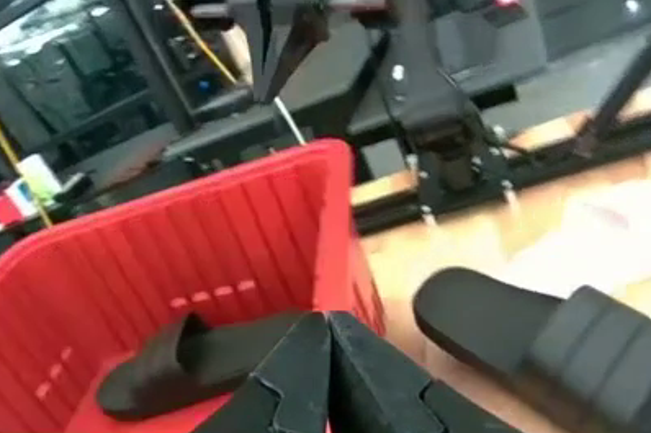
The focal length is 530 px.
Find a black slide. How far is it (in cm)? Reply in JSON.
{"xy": [602, 366], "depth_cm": 36.3}
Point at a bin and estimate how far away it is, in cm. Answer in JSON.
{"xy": [234, 247], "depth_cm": 63.4}
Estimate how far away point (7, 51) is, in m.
3.897
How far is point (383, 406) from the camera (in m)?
0.067
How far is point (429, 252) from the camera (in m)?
0.681
